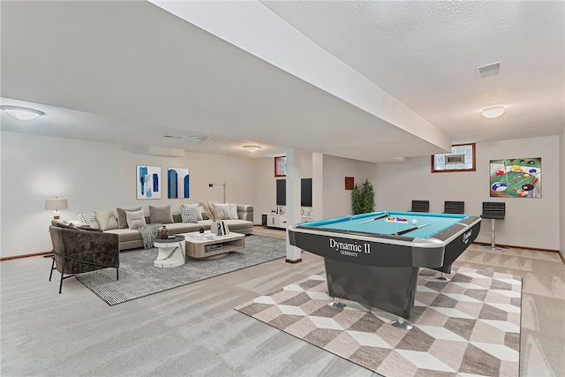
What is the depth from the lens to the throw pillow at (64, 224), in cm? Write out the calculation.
Edges: (51, 223), (77, 227)
True span parallel to the image plane ≈ 41.0 cm
Span in pixels = sqrt((77 - 51)^2 + (227 - 223)^2) = 26 px
Focal length ≈ 280 px
Distance from the camera = focal length * true span / span in pixels = 280 * 41.0 / 26 = 441.5 cm
